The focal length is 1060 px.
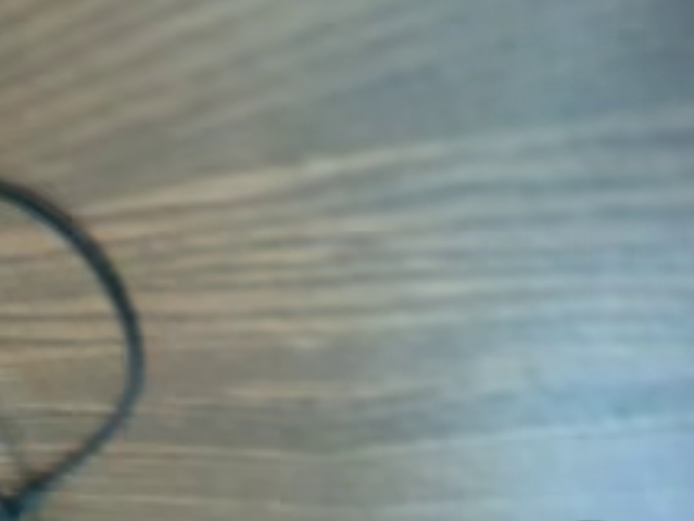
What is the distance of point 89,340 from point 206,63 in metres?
0.110

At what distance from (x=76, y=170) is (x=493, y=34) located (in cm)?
12.6

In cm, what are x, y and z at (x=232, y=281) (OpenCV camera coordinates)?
(-3.3, 0.6, 31.0)

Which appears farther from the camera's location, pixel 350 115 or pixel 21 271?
pixel 21 271

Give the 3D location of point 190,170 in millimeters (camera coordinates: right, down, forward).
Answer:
(-43, -25, 295)

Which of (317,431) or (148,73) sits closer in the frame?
(148,73)

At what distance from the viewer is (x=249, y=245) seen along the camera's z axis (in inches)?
11.85

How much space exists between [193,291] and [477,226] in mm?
86

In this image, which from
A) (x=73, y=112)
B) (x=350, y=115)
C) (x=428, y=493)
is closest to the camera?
(x=350, y=115)

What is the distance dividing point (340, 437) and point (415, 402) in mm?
28

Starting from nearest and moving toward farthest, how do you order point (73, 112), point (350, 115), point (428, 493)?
point (350, 115) → point (73, 112) → point (428, 493)

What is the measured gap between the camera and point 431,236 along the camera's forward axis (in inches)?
11.16

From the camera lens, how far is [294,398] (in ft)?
1.061

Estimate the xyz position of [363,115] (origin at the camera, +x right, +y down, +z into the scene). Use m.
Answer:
(0.003, -0.036, 0.272)

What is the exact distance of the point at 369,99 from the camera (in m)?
0.269

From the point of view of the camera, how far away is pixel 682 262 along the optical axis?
26.8 cm

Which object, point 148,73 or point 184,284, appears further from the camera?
point 184,284

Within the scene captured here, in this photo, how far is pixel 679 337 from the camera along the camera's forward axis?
27.8 cm

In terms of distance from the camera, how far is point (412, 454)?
12.60 inches

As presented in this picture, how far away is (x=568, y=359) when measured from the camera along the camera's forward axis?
28.9 centimetres

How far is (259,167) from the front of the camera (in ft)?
0.946

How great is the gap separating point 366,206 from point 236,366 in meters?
0.072

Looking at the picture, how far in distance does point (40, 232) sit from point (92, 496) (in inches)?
4.23
